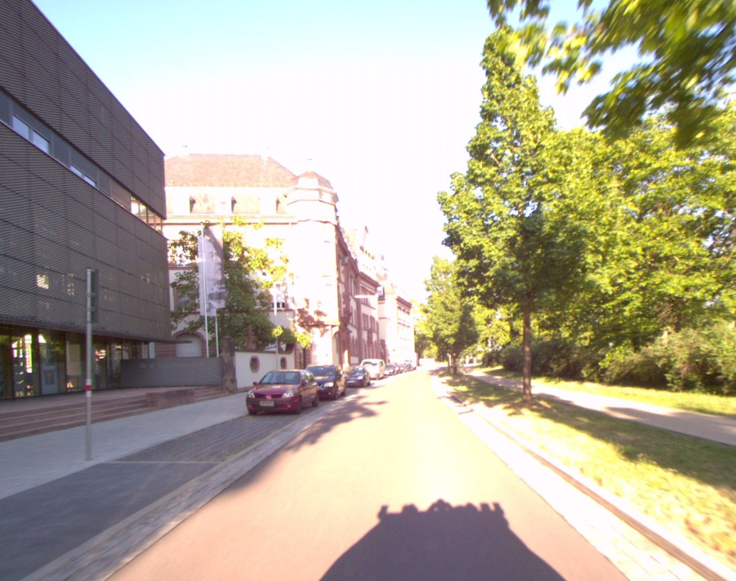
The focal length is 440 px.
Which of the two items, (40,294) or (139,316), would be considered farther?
(139,316)

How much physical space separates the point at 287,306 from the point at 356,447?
115ft

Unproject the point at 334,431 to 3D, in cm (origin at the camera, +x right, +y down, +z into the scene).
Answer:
(-80, 340, 1035)

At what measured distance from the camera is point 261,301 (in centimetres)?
3421

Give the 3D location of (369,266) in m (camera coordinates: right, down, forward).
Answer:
(0.55, -3.66, 74.66)

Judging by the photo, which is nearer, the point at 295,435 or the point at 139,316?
the point at 295,435

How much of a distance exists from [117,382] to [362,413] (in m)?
16.2

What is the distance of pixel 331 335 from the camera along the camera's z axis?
42.1 metres

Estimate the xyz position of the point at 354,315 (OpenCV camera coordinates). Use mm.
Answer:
(-1585, 3732, 63262)

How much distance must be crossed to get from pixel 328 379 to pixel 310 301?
77.0 feet

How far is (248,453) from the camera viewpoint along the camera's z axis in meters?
8.46

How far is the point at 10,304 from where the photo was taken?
52.0ft

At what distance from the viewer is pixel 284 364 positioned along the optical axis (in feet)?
109

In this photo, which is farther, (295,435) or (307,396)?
(307,396)

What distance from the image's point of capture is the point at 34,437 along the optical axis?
10702mm

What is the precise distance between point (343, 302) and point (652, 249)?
1585 inches

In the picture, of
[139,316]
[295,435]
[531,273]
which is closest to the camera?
[295,435]

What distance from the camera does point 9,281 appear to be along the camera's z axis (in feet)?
52.6

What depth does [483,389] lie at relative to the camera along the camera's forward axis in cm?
2065

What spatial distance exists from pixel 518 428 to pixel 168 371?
20.1 m

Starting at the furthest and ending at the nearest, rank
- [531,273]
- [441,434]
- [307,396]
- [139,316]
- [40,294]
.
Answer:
[139,316], [40,294], [307,396], [531,273], [441,434]

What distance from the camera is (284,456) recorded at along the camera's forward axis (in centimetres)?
781

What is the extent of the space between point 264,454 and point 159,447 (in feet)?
7.95
